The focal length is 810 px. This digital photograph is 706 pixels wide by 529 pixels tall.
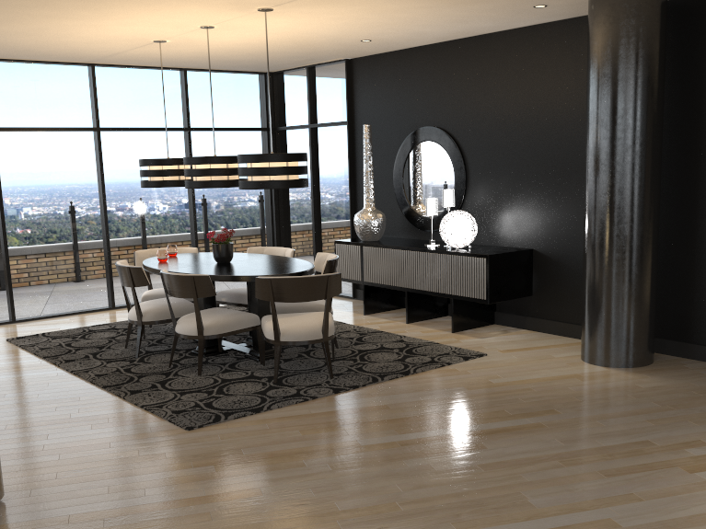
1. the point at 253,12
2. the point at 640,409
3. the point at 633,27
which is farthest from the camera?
the point at 253,12

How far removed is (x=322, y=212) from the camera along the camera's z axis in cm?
995

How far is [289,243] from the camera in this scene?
416 inches

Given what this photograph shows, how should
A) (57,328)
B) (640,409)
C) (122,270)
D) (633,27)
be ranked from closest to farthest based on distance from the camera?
1. (640,409)
2. (633,27)
3. (122,270)
4. (57,328)

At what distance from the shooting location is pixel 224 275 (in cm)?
626

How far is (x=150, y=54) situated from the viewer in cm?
850

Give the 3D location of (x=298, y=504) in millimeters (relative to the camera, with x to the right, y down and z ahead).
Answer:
(-259, 1145, 3818)

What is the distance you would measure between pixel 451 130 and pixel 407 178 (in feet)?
2.61

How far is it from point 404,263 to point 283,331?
7.54ft

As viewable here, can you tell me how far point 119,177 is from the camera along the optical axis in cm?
938

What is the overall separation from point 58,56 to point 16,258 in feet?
7.06

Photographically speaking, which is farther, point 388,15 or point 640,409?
point 388,15

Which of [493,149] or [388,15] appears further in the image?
[493,149]

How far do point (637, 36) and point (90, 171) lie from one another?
5.99m

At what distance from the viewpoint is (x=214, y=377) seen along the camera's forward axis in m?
6.13

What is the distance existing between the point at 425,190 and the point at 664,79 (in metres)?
2.98

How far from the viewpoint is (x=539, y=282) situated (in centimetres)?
744

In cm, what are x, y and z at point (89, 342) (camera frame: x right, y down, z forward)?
(-244, 73, 753)

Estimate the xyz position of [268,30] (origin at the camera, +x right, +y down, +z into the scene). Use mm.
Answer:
(-733, -2020, 7186)

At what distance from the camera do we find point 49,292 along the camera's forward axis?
8987 mm

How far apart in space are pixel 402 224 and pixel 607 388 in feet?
12.2

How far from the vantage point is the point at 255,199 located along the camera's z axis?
413 inches

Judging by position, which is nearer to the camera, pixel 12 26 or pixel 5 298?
pixel 12 26
